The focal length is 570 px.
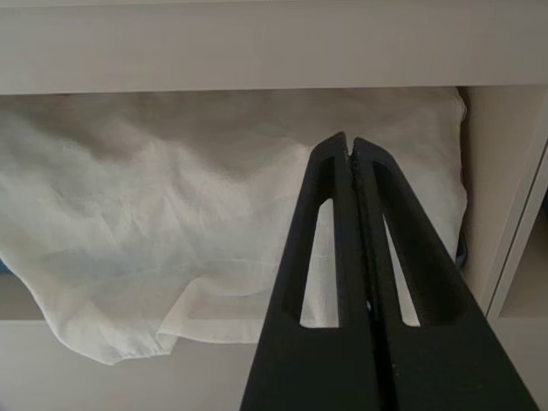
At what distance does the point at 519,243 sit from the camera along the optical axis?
670 mm

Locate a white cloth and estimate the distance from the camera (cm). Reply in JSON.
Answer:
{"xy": [178, 208], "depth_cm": 78.1}

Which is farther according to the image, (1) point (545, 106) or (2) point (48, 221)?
(2) point (48, 221)

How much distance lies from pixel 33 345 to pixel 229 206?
1.278 ft

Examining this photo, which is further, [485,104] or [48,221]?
[48,221]

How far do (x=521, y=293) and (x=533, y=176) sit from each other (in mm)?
280

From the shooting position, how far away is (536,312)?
0.793 meters

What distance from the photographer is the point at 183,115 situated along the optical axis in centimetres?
78.2

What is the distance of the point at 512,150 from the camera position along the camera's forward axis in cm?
61.4

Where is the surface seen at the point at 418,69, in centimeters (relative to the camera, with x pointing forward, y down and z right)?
(49.9, -12.3, 13.1)

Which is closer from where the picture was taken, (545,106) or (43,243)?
(545,106)

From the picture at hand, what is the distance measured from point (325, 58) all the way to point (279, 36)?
0.046 metres

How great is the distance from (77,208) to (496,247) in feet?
1.838

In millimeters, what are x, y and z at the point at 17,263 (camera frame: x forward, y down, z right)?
(810, 79, -356)

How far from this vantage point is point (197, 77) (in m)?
0.518

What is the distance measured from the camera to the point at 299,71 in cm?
50.6

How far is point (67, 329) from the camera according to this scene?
82.3cm

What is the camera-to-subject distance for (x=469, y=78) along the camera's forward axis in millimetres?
506
